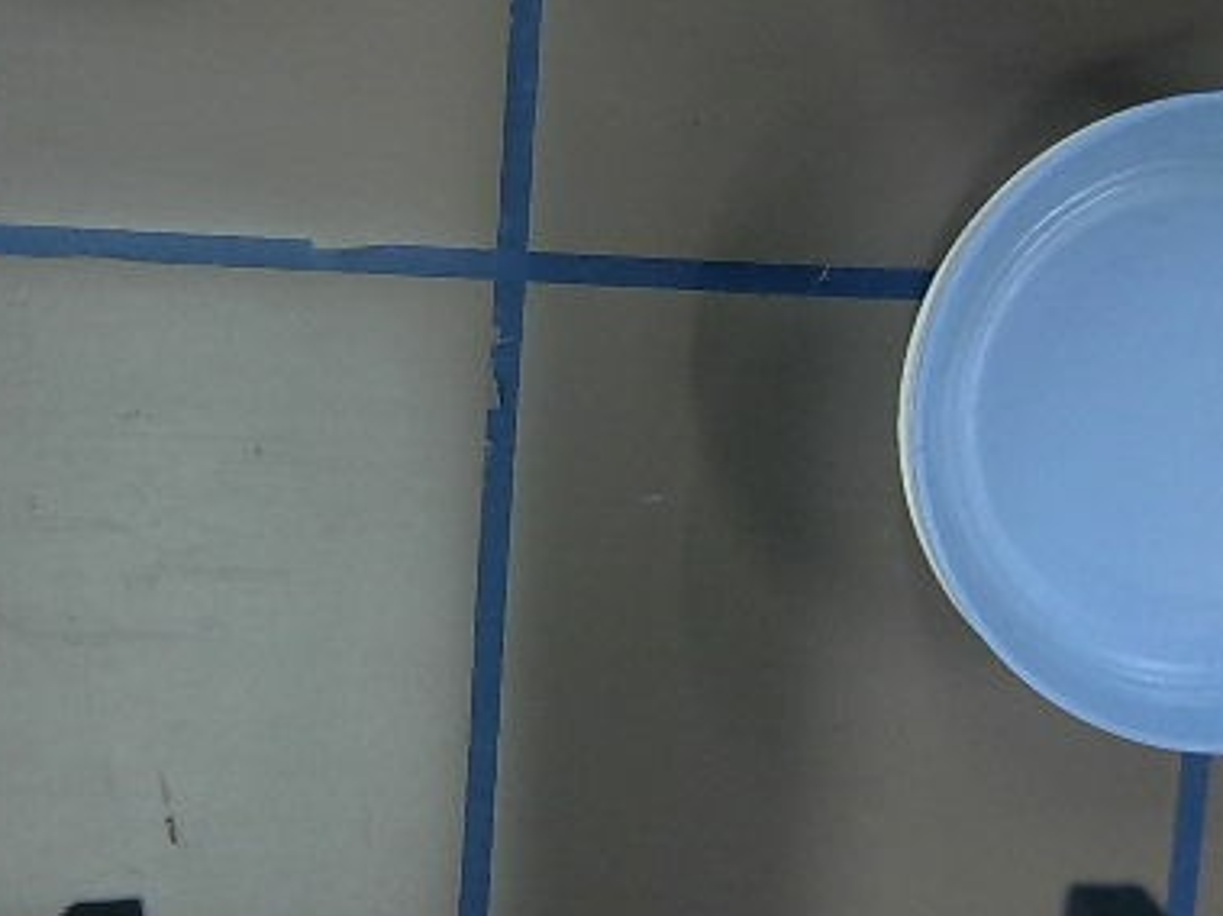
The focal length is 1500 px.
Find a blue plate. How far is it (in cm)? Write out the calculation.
Position in the image: (1205, 369)
Edge pixels: (1202, 95), (1202, 749)
Span in pixels = 749 − 95 = 654 px
True span ≈ 20.4 cm
Depth = focal length × true span ÷ span in pixels = 1500 × 20.4 ÷ 654 = 46.8 cm
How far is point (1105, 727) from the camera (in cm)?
47.1
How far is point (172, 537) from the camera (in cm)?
49.8
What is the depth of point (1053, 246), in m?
0.477
